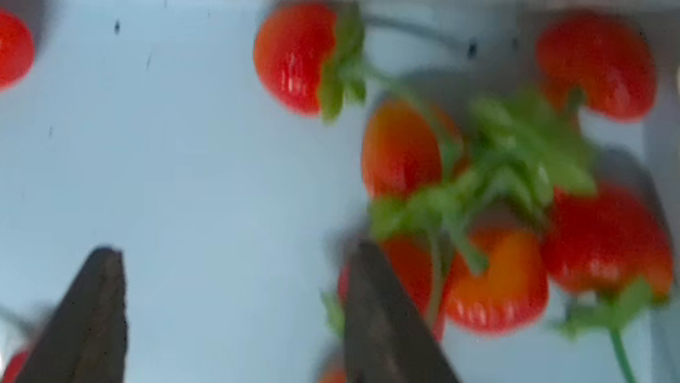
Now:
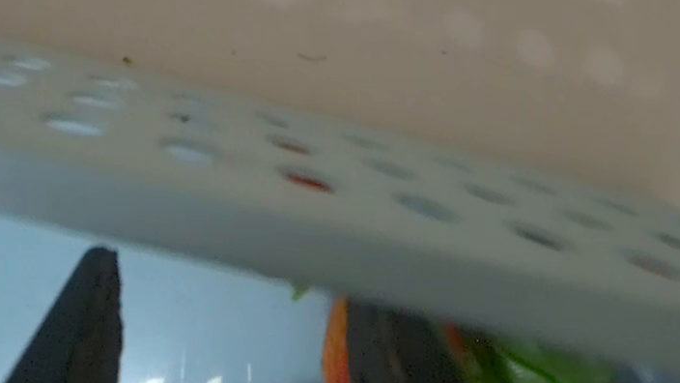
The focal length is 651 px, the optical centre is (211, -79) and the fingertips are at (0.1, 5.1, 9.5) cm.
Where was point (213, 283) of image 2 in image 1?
[269, 142]
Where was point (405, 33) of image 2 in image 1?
out of view
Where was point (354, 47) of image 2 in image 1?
out of view
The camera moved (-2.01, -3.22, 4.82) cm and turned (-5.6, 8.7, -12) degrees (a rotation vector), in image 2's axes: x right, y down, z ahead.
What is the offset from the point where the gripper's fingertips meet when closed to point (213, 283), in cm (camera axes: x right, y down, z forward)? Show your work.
In image 1: (269, 142)
Lens distortion: small
Without the rotation = (269, 142) rotated by (5.6, -8.7, 12) degrees = (131, 71)
Parallax in y = 71 - 283 = -212 px
Pixels from centre = 71 - (-79) = 150 px
Depth = (focal length × move down - pixels from centre × move ahead) / parallax = (651 × (-3.22) - 150 × 4.82) / (-212) = (-2096.22 - 723) / (-212) = -2819.22 / (-212) = 13.3 cm
Right of the camera ≈ 0.1 cm
Down from the camera ≈ 6.9 cm
Offset = (right, down, depth) - fingertips = (0.1, 6.9, 13.3) - (0.1, 5.1, 9.5) = (0.0, 1.8, 3.8) cm
Between the fingers? no
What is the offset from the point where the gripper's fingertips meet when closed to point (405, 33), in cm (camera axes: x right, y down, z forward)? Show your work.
In image 1: out of view, so can't triangulate
Depth by eye ≈ 14.0 cm
Right of the camera = (x - centre x) × depth / focal length = (405 - 211) × 14.0 / 651 = 4.2 cm
Down from the camera = (y - centre y) × depth / focal length = (33 - (-79)) × 14.0 / 651 = 2.4 cm
Offset = (right, down, depth) - fingertips = (4.2, 2.4, 14.0) - (0.1, 5.1, 9.5) = (4.1, -2.7, 4.5) cm
Between the fingers? no
